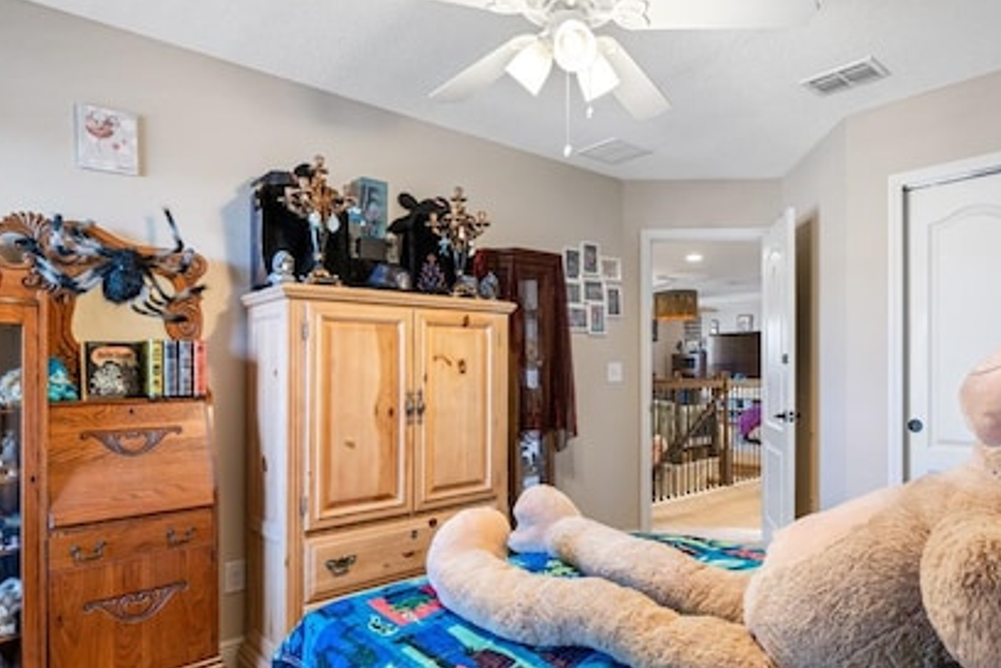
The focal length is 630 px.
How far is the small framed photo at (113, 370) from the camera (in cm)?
214.5
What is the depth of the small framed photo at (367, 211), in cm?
285.0
